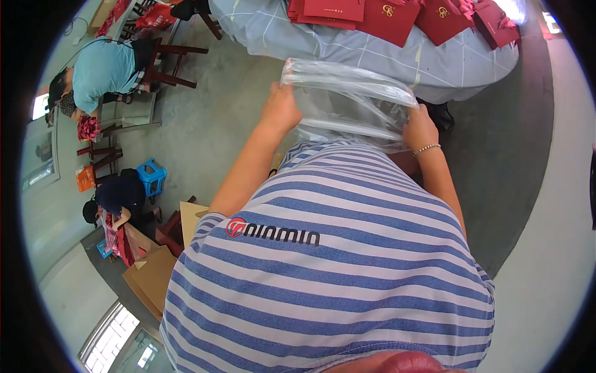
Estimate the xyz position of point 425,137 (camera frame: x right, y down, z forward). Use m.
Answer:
(0.217, -0.096, 0.318)

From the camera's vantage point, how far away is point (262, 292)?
0.368ft

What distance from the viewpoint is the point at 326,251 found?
5.45 inches

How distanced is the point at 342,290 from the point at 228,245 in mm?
93

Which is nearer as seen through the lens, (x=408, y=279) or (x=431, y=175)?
(x=408, y=279)

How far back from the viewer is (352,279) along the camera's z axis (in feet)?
0.419

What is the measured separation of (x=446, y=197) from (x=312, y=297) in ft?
1.049

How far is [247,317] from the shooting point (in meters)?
0.100

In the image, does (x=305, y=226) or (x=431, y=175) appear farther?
(x=431, y=175)

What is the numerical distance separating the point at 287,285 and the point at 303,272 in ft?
0.052

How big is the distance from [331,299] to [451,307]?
11.1 cm

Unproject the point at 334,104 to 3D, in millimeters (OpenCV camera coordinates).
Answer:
(47, -196, 423)

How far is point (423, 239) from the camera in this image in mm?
157

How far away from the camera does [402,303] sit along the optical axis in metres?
0.106

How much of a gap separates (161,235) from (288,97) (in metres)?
1.385

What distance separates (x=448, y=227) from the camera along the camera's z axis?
0.168 m

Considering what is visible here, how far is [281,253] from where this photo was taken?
0.129 metres

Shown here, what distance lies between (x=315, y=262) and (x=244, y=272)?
0.173 ft

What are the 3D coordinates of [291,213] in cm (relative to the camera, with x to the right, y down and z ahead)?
(-1.9, 2.2, 15.8)

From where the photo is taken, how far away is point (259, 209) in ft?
0.520
